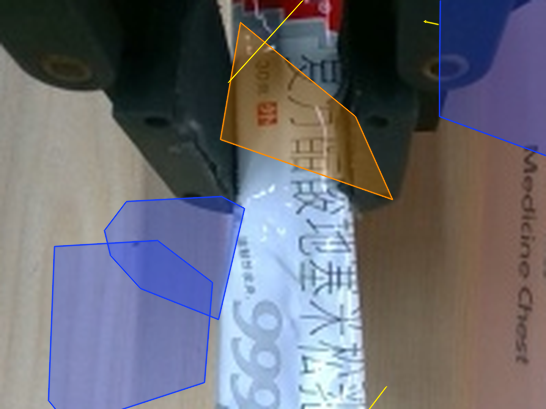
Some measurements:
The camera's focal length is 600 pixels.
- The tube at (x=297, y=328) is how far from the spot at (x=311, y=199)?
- around 0.018 meters
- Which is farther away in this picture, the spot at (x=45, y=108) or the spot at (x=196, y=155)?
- the spot at (x=45, y=108)
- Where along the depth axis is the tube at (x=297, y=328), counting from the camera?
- around 0.085 meters
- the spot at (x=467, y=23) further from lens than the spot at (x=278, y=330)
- no
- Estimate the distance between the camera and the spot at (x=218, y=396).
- around 0.089 meters
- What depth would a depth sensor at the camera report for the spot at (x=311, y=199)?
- around 0.086 meters
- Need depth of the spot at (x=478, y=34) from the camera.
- around 0.062 meters
